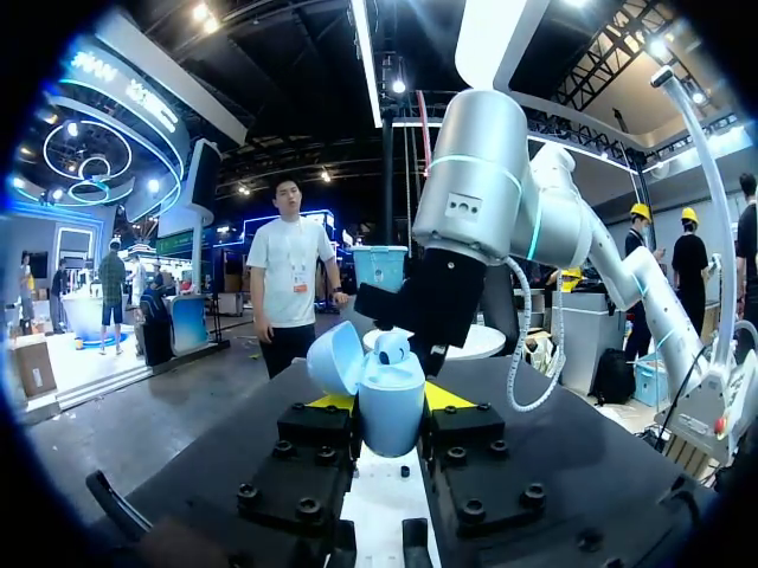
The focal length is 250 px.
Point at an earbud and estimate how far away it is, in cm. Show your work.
Pixel: (393, 348)
Edge pixels: (374, 348), (409, 348)
Apparent size = 409 - 374 = 35 px
Actual size ≈ 1.4 cm
Depth = focal length · actual size / apparent size = 250 · 1.4 / 35 = 10.0 cm
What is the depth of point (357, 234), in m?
5.717
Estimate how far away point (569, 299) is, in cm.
168.0
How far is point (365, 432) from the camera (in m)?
0.090
